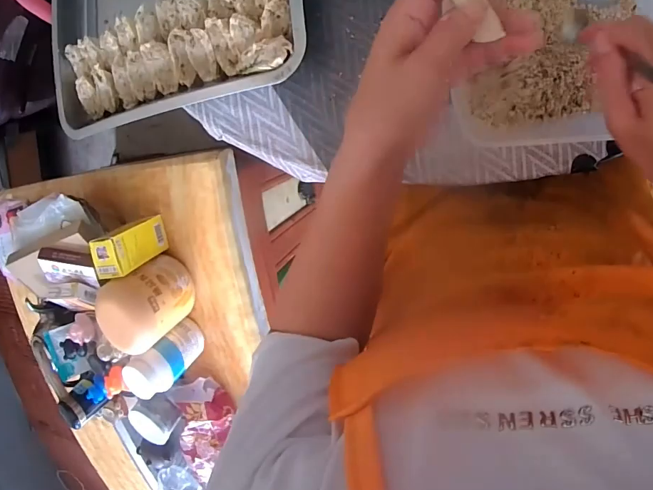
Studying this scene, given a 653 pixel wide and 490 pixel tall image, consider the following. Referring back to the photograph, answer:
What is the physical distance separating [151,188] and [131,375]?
0.28 meters

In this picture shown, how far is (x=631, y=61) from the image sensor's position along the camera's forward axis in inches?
7.59

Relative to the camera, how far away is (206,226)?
2.148 ft

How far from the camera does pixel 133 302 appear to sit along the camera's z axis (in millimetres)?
570

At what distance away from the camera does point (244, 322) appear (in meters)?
0.69

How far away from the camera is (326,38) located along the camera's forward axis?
1.238 feet

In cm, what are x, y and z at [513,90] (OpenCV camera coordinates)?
(14.8, -12.6, 31.6)

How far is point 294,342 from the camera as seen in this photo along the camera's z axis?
1.108ft

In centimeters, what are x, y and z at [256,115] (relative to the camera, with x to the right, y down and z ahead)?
(-7.4, -12.4, 42.3)

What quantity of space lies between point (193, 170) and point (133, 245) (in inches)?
5.54

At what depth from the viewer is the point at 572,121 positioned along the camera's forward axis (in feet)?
1.09

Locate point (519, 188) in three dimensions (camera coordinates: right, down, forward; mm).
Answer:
(188, -55, 398)

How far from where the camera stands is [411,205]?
0.44 meters

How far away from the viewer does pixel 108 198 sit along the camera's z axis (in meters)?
0.68
